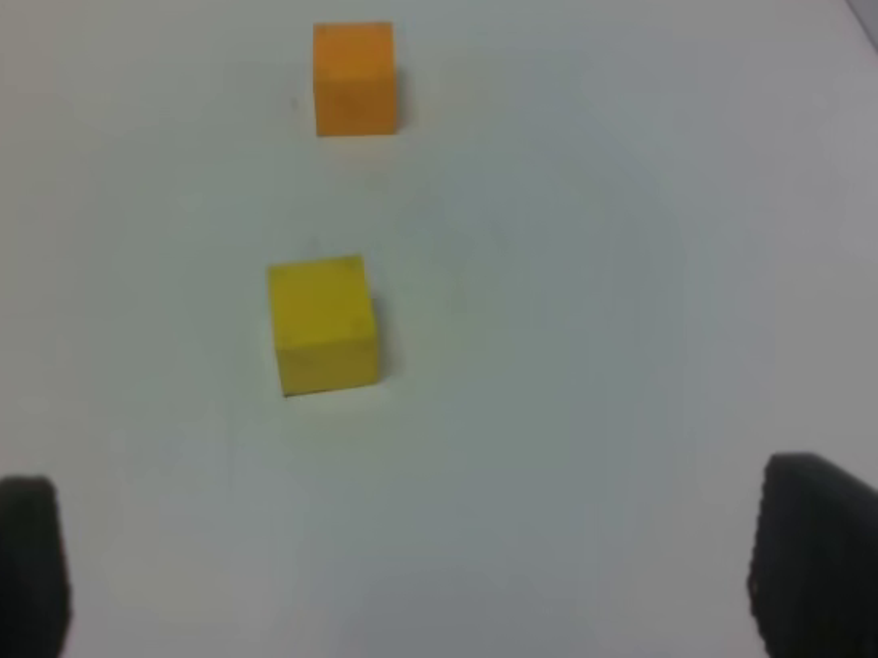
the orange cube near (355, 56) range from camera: 476 mm
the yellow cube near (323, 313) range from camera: 385 mm
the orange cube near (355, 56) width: 39 mm
